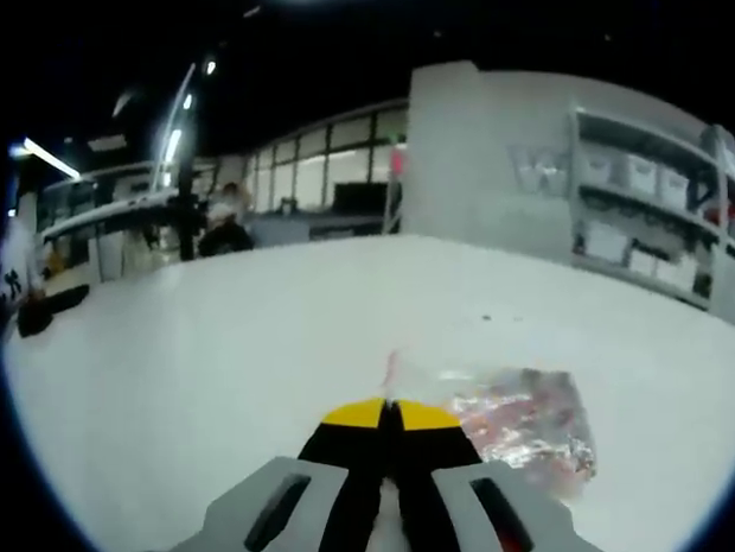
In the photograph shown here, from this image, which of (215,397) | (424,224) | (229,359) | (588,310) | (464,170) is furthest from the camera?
(424,224)

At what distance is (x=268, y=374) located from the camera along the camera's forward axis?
148 mm

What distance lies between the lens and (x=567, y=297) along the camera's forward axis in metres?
0.332

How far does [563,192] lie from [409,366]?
2.268m

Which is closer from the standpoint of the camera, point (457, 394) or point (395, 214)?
point (457, 394)

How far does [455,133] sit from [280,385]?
2656mm

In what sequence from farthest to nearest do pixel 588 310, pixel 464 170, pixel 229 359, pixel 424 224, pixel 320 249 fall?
pixel 424 224 > pixel 464 170 > pixel 320 249 > pixel 588 310 > pixel 229 359

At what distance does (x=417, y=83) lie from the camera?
7.373 ft

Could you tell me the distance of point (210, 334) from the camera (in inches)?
7.34

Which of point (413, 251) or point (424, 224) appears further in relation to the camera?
point (424, 224)

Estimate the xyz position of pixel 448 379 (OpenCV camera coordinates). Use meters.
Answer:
(0.054, 0.069, 0.151)

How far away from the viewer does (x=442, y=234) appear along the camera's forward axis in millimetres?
2428

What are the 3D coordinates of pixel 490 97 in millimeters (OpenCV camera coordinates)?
(1167, -1773, 1792)

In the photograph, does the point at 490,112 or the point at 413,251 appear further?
the point at 490,112

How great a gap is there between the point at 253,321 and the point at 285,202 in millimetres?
2260

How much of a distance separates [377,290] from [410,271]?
0.121 meters

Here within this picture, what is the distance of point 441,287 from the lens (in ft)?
1.149

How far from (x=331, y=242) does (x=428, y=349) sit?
1.807ft

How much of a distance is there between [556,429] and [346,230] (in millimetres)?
2351

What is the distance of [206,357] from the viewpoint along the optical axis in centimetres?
15.4

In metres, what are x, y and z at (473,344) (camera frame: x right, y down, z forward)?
(0.091, 0.059, 0.197)

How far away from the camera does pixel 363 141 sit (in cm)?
328.1

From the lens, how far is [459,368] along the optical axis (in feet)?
0.535
